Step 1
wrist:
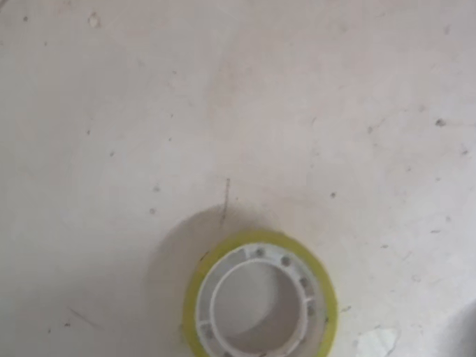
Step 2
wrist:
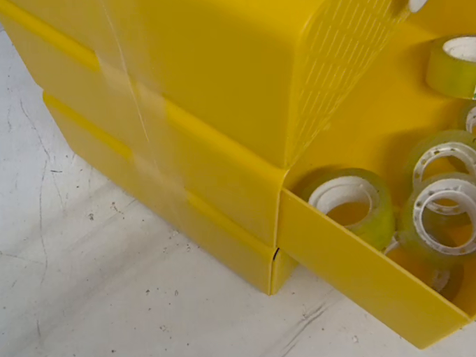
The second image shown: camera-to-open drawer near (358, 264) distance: 21.4 cm.
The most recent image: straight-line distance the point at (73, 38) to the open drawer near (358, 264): 17.0 cm.
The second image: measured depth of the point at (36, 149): 40.5 cm.
